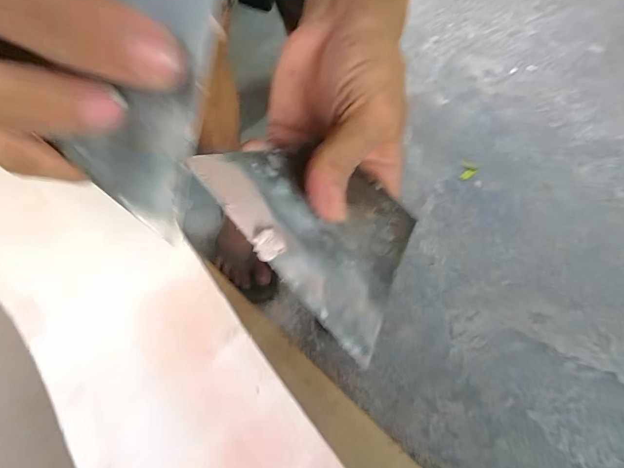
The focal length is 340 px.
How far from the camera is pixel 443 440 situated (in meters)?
0.615

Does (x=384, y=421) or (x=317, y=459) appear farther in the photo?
(x=384, y=421)

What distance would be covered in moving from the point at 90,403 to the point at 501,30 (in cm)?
165.3

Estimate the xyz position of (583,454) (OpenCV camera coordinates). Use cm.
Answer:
(47.7, 38.7, 60.4)

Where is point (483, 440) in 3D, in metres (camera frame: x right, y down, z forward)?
(0.309, 0.372, 0.620)

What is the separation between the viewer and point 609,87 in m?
1.200

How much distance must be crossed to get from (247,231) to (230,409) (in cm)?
16.4

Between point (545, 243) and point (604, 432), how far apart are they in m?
0.401

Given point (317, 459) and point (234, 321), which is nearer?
point (317, 459)

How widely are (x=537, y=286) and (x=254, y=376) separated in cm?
77.2

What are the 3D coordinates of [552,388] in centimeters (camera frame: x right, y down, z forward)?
(46.0, 29.5, 65.5)

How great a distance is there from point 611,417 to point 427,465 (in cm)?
35.1

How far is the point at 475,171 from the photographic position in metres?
0.962

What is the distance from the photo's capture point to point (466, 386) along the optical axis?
65.8 centimetres

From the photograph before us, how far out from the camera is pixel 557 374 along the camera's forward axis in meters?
0.669

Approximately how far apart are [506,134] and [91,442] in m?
1.195

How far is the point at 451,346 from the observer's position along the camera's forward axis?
0.703 m

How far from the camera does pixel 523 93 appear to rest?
3.838 feet

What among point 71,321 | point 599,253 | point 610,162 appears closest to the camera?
point 71,321

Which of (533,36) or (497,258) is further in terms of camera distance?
(533,36)

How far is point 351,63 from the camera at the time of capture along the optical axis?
6.43 inches

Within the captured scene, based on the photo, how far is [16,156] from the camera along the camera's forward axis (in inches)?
4.94

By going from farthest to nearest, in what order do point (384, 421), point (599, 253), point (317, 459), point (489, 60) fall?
1. point (489, 60)
2. point (599, 253)
3. point (384, 421)
4. point (317, 459)
